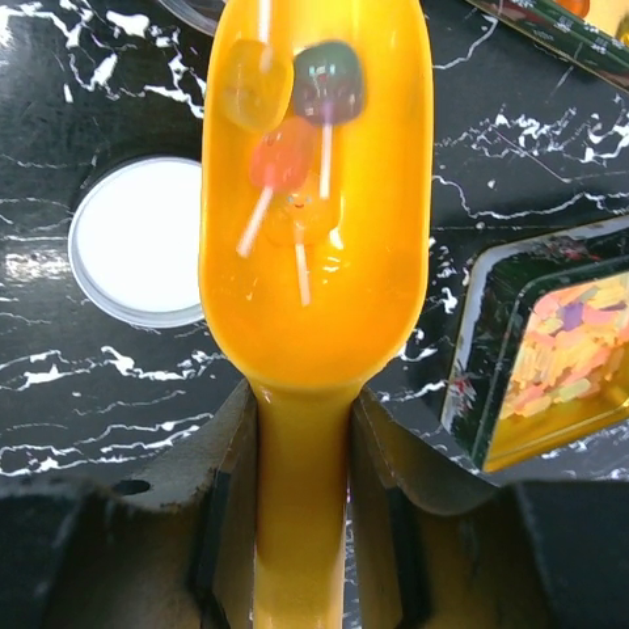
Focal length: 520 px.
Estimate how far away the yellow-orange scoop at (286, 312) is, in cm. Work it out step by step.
True span ≈ 5.2 cm
Edges: (203, 311), (418, 316)
Span in the image = √((418 − 203)² + (316 − 311)²) = 215 px
Depth = focal length × true span ÷ span in the image = 520 × 5.2 ÷ 215 = 12.6 cm
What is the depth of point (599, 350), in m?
0.429
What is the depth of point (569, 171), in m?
0.321
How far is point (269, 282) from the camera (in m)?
0.126
